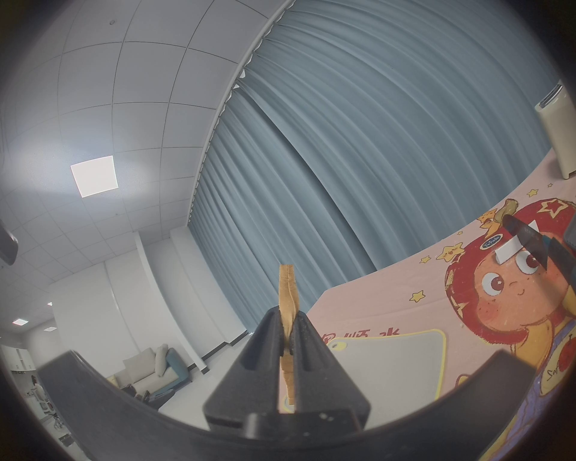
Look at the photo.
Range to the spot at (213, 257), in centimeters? Around 283 cm.
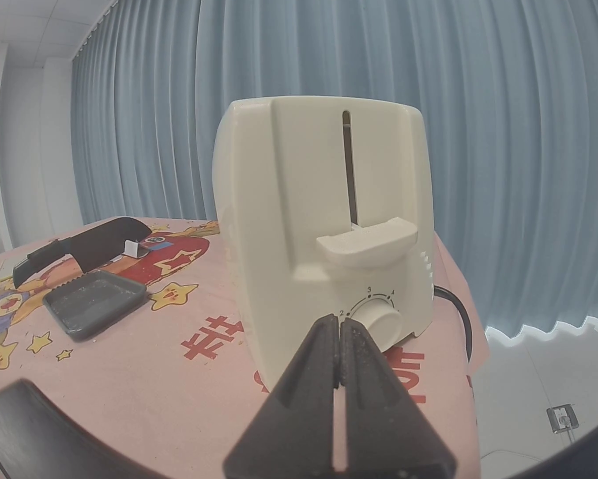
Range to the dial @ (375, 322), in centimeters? Around 11 cm.
